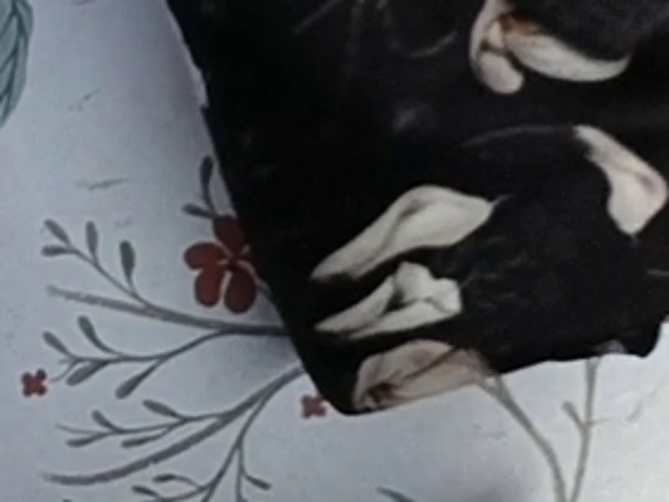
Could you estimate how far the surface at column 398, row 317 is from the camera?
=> 0.084m
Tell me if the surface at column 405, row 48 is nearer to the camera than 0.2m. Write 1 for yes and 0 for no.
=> 1
